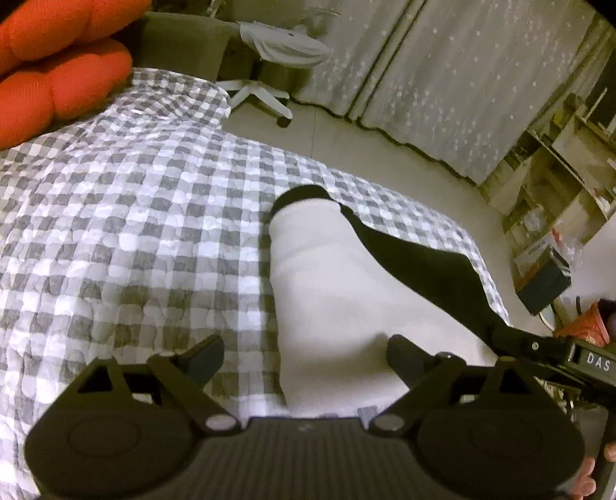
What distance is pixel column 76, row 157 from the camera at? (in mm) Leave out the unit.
216

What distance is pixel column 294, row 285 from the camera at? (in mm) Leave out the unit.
176

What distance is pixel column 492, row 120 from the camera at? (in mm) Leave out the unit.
1392

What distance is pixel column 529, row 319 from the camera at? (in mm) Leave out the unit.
1115

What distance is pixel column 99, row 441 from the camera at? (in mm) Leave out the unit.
42

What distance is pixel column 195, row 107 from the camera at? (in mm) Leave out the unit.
436

